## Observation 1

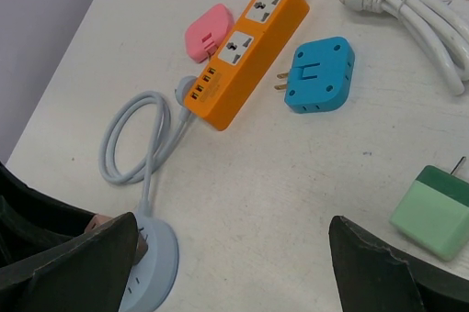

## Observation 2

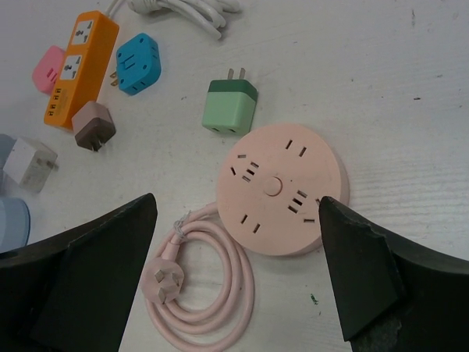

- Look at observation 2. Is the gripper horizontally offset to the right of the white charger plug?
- yes
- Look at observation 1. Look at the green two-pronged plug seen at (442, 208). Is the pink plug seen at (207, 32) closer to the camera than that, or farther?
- farther
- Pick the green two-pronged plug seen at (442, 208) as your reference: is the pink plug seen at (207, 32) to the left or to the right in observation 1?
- left
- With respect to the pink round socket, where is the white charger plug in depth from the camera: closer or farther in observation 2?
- farther
